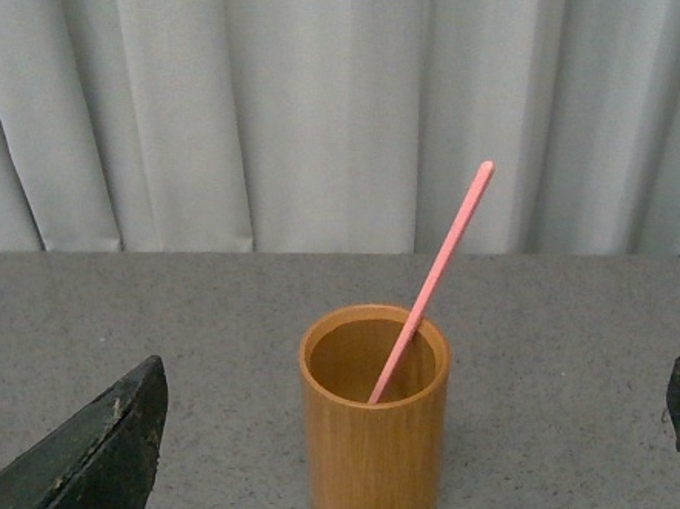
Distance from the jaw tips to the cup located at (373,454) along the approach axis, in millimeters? 136 millimeters.
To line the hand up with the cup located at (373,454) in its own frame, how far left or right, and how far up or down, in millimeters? Right by 1 millimeter and down by 181 millimeters.
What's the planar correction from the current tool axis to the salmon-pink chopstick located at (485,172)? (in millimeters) Right by 61 millimeters and down by 65 millimeters.
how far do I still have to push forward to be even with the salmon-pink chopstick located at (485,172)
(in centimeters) 22.2 centimeters.
